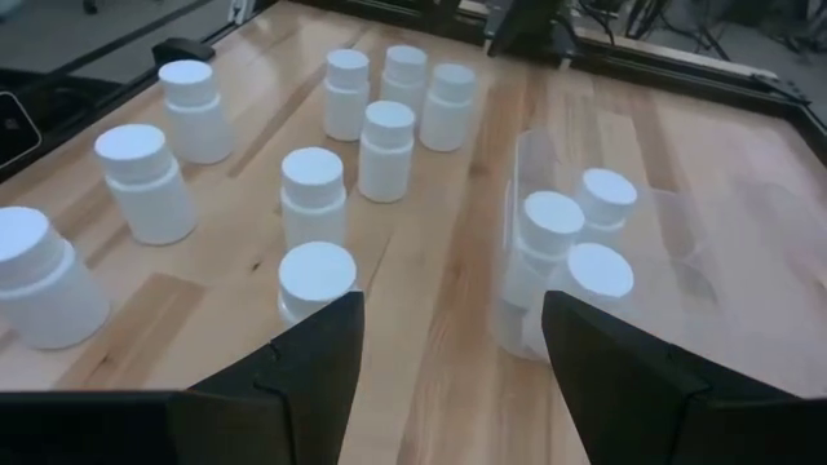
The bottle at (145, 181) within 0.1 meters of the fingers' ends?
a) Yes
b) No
b) No
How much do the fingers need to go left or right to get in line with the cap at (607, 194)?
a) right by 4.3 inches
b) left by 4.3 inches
a) right by 4.3 inches
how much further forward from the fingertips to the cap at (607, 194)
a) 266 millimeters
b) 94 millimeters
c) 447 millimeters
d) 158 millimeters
d) 158 millimeters
